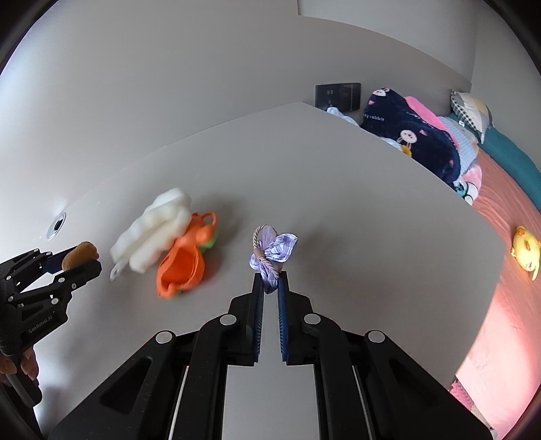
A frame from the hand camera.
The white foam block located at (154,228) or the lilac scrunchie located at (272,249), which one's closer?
The lilac scrunchie.
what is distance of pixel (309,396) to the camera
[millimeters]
105 millimeters.
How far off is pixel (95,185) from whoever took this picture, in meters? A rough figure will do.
0.28 meters.
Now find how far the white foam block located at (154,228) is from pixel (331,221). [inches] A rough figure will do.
6 inches.
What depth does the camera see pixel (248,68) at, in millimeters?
306 millimeters.
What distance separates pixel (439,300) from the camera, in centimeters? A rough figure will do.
13 centimeters.
